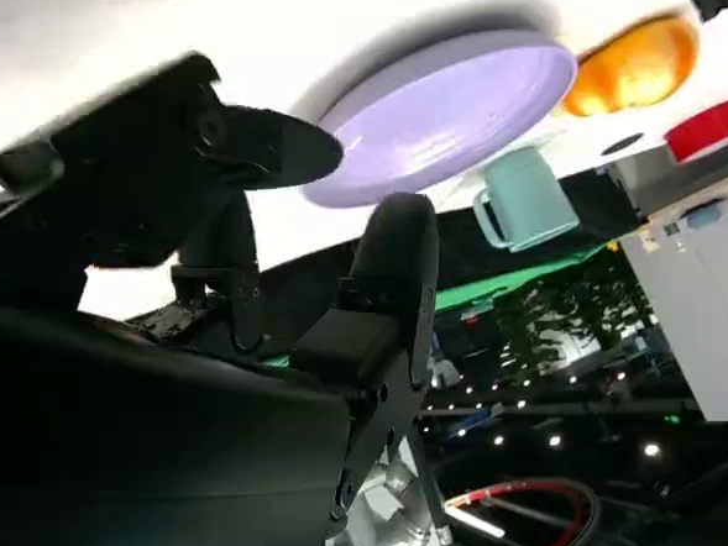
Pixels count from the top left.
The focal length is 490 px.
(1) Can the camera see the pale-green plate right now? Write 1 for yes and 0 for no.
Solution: 0
(2) Find the plate. Give the pixel, then the depth in inches.
Solution: 455,106, 13.7 in
(3) Tell me: the spot at pixel 52,25 or the spot at pixel 621,524, which is nearer the camera?
Solution: The spot at pixel 52,25.
